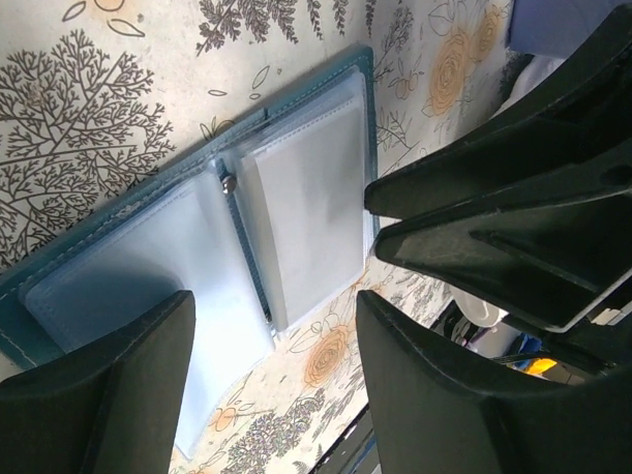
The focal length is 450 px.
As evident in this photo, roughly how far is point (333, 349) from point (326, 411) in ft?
0.187

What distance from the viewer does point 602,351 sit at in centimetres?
39.9

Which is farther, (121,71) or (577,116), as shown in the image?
(577,116)

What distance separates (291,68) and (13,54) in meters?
0.086

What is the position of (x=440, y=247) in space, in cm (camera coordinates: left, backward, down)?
(-4.5, -16.8, 0.4)

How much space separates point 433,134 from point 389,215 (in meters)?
0.083

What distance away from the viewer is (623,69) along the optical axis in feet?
0.550

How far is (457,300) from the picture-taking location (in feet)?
1.315

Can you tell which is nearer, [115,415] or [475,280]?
[115,415]

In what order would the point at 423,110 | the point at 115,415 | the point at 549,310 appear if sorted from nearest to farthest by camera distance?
the point at 115,415
the point at 549,310
the point at 423,110

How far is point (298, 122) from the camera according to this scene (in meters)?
0.155

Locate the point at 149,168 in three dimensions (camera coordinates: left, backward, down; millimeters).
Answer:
(48, -124, -20)

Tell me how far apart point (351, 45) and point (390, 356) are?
122 mm

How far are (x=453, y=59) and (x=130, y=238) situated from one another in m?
0.196

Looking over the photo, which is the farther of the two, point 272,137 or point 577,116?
point 577,116

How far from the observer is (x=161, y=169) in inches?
5.01

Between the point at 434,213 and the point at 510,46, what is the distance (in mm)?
186

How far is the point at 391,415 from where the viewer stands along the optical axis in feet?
0.344

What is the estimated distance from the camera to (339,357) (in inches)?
11.02

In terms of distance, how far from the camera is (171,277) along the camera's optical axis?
141 millimetres

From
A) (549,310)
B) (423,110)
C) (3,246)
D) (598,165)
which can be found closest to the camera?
(3,246)

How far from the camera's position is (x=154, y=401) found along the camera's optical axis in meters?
0.099

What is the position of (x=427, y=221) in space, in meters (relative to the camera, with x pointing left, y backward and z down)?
(-0.040, -0.163, -0.005)
